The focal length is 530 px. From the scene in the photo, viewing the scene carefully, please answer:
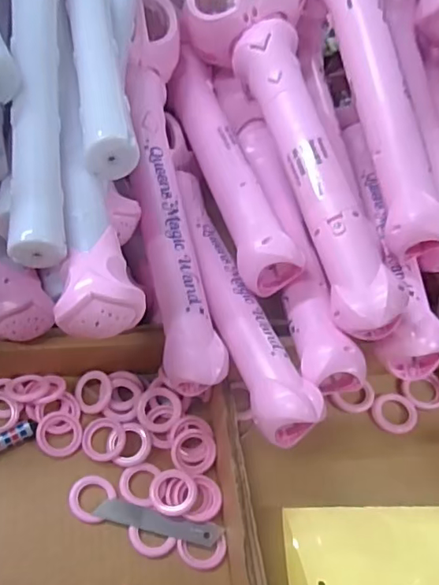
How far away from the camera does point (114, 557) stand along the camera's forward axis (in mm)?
364

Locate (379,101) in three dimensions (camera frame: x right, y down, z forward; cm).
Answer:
(11.5, -13.5, 48.2)

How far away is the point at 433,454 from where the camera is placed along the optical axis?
469 millimetres

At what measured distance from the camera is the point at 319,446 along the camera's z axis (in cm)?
44.8

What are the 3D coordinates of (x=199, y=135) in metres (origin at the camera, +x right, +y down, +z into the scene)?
(-0.023, -0.125, 0.502)

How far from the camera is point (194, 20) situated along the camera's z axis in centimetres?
50.7

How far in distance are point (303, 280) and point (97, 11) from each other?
0.237 meters

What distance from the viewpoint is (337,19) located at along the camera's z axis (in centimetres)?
50.9

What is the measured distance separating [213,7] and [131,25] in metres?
0.093

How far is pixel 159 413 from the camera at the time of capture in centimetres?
43.4

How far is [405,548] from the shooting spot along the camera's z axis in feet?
1.318

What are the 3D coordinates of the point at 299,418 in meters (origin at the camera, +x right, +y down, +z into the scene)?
(0.052, 0.090, 0.367)

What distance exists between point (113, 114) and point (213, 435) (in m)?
0.245

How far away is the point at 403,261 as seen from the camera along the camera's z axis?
1.504 ft

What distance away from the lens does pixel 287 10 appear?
1.665 feet

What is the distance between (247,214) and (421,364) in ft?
0.583
